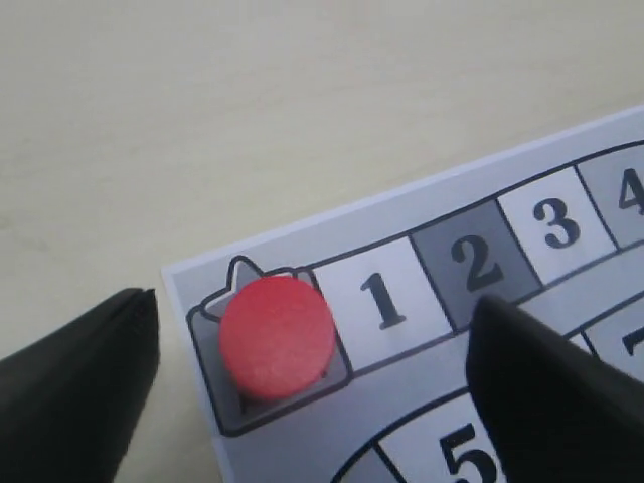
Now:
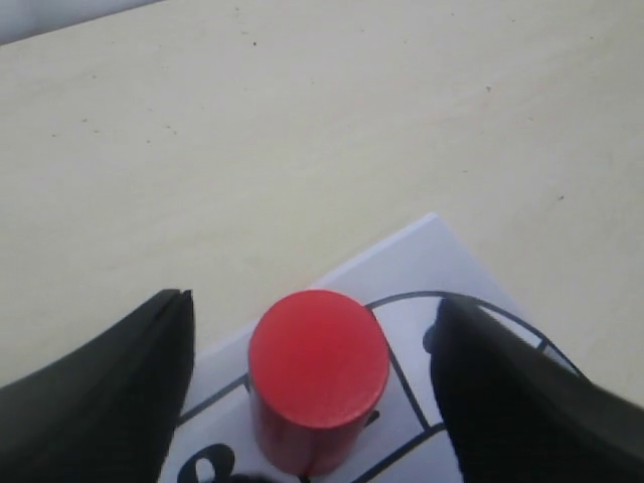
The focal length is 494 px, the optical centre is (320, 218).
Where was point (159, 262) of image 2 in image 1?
[501, 77]
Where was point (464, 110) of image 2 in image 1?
out of view
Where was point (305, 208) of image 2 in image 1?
[605, 61]
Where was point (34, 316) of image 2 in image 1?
[423, 95]
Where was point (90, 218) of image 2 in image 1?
[448, 34]
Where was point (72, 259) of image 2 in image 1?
[441, 61]
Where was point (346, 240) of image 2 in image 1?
[636, 92]
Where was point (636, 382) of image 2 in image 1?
out of view
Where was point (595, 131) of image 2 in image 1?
out of view
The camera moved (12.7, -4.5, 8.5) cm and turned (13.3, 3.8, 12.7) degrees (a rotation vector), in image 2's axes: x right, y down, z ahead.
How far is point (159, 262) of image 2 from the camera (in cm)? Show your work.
Match in image 1: (501, 77)
Lens distortion: small
Without the rotation = (501, 77) rotated by (-13.3, -3.8, -12.7) degrees = (437, 166)
Parallax in x = 437 - 159 = 278 px
Pixels from centre = 437 - 320 = 117 px
Depth = (focal length * move right - pixels from centre * move ahead) / parallax = (494 * 12.7 - 117 * 8.5) / 278 = (6273.8 - 994.5) / 278 = 5279.3 / 278 = 19.0 cm
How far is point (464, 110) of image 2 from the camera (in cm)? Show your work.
Match in image 1: out of view, so can't triangulate
Depth by eye: about 25.8 cm
